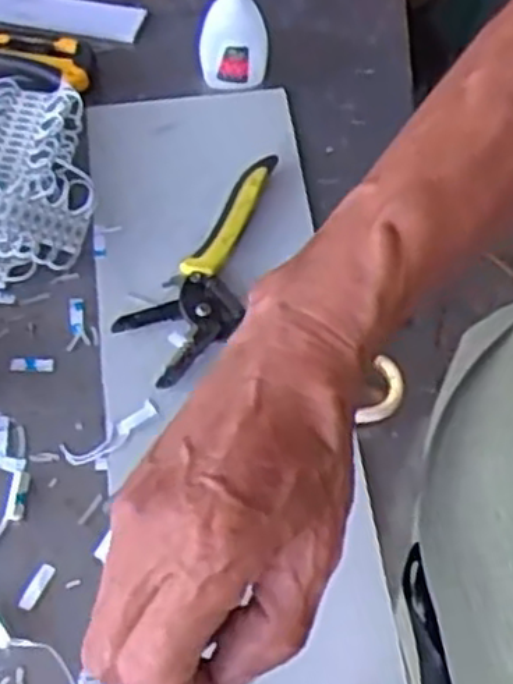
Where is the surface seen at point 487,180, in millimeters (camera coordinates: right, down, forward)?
(84, -59, 347)

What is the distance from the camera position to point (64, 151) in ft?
1.982

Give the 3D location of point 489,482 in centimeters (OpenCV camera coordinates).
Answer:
(7.4, 4.5, 30.0)

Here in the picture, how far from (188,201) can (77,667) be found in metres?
0.293

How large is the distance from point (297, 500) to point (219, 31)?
411 mm

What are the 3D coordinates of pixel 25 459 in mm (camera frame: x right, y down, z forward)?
(-128, 65, 514)

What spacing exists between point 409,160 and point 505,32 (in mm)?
64

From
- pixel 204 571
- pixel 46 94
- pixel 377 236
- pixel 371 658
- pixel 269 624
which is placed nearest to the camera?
pixel 204 571

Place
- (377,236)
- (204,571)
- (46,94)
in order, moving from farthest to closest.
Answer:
(46,94) > (377,236) > (204,571)

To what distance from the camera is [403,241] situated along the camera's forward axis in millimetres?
333

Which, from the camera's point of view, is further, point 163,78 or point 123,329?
point 163,78

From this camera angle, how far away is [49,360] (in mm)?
547

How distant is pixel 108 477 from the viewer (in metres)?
0.510

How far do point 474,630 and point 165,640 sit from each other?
98mm

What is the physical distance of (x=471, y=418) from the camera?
1.058ft

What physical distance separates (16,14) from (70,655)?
1.520 feet

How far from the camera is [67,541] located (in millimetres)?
495

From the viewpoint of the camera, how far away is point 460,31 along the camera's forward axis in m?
1.693

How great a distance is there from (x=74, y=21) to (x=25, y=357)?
27.8 cm

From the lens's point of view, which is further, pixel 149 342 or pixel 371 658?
pixel 149 342

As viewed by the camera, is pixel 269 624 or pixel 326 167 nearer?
pixel 269 624

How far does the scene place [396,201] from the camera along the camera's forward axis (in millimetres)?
338

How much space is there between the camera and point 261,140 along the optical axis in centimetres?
62.8
